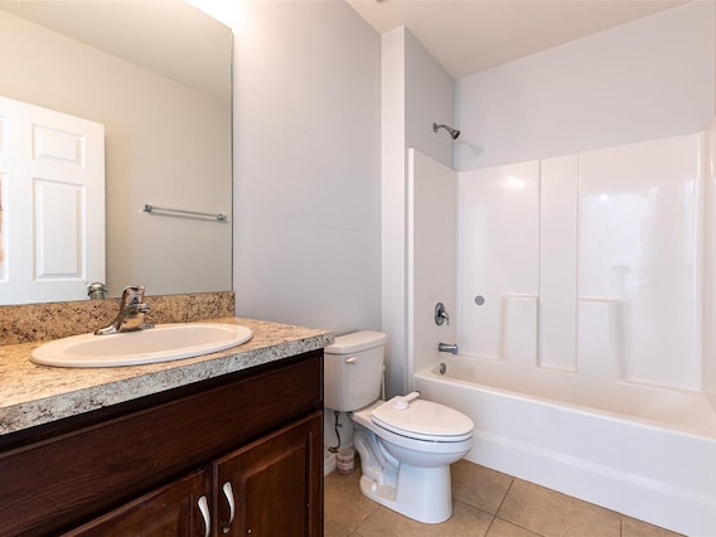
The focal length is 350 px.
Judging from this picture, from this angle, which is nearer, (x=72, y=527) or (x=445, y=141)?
(x=72, y=527)

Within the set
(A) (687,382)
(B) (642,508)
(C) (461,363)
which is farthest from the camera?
(C) (461,363)

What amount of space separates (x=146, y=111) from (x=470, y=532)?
2015 millimetres

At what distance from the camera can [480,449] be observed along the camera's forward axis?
6.33ft

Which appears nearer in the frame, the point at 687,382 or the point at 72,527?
the point at 72,527

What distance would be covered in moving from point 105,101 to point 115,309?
0.63m

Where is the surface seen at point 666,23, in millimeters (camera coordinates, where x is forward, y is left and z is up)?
(1957, -1753, 1392)

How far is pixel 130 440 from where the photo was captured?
660 mm

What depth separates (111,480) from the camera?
64 cm

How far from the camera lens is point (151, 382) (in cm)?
67

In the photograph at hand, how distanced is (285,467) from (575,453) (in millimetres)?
1488

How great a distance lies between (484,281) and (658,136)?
1.30 meters

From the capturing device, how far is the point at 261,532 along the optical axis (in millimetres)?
900

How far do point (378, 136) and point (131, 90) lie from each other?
4.49ft

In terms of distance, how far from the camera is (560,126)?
2.29 meters

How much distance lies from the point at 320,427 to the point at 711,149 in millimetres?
2307

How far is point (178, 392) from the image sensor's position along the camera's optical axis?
73cm

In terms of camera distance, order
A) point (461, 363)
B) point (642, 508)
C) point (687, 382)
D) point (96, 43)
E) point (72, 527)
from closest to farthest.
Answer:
point (72, 527) < point (96, 43) < point (642, 508) < point (687, 382) < point (461, 363)

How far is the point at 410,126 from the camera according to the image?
2.17 meters

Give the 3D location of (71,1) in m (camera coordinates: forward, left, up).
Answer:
(1.04, 0.83, 0.77)

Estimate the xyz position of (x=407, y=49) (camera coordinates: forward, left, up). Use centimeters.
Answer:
(215, -31, 134)

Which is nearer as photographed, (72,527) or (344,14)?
(72,527)

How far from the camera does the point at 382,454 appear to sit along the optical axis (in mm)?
1710
